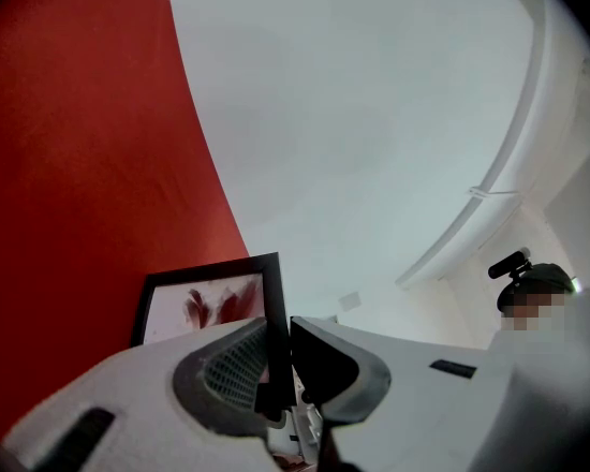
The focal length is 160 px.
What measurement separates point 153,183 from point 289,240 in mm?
571

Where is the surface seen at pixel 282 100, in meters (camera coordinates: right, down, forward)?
(-0.022, -0.318, 0.315)

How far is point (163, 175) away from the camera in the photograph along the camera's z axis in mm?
186

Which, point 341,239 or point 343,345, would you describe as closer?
point 343,345

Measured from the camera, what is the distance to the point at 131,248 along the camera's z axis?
12.4 cm

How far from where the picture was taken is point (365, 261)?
101.1 cm

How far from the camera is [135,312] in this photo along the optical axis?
0.11m

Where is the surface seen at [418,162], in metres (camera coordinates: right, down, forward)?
(0.465, -0.272, 0.506)

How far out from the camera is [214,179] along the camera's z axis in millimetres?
395

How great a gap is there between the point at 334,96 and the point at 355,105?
0.214 feet

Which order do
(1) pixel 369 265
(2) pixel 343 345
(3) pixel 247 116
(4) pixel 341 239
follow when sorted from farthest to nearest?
(1) pixel 369 265, (4) pixel 341 239, (3) pixel 247 116, (2) pixel 343 345

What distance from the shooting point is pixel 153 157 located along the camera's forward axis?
0.533 feet

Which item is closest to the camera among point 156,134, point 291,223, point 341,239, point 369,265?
point 156,134

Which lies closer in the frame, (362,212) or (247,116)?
(247,116)

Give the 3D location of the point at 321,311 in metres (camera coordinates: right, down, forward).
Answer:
(0.283, 0.783, 1.590)

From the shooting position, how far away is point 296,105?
1.084ft

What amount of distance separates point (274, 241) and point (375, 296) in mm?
1492

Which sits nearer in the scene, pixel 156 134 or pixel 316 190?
pixel 156 134

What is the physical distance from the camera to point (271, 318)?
108 millimetres

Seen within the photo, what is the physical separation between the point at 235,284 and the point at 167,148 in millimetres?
246

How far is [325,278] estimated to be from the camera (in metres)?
1.09

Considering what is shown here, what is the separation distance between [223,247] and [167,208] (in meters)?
0.24

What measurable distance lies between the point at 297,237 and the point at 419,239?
0.86 m
